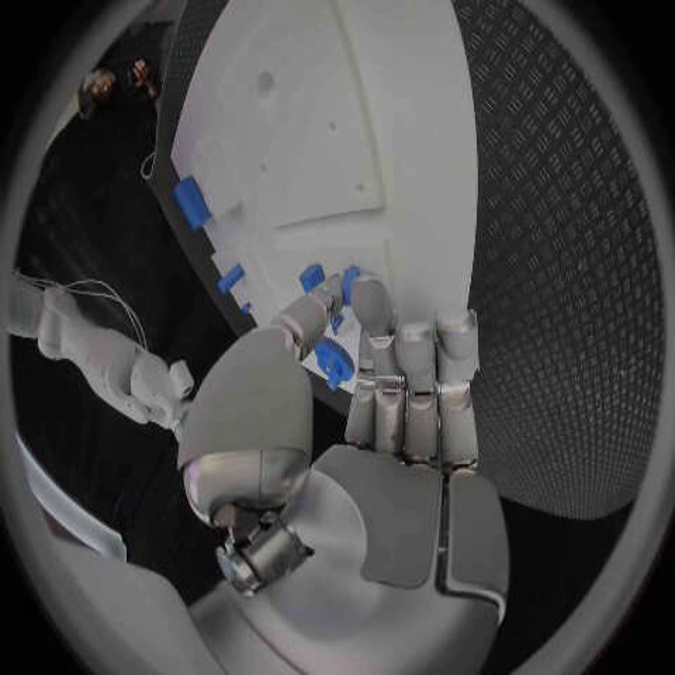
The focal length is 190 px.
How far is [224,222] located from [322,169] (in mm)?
194

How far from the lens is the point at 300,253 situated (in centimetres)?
15.3

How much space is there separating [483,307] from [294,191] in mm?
139

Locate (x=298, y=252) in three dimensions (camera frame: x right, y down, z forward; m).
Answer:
(-0.034, -0.058, 0.153)

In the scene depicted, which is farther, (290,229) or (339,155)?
(290,229)

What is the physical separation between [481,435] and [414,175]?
0.729 ft

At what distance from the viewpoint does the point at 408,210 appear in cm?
9.2

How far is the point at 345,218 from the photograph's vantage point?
118 millimetres

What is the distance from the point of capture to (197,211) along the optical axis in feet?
0.64

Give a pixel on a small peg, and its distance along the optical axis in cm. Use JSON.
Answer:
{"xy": [331, 360], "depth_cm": 22.8}

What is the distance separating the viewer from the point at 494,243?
0.08 metres

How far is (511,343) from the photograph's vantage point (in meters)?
0.10

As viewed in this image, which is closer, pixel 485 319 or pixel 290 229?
pixel 485 319

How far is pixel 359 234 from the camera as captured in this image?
0.12 metres

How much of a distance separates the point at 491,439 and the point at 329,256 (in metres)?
0.23

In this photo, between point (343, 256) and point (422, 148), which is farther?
point (343, 256)

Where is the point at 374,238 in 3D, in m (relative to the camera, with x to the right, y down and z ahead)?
(0.022, -0.050, 0.111)

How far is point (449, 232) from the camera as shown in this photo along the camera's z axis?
0.09 meters
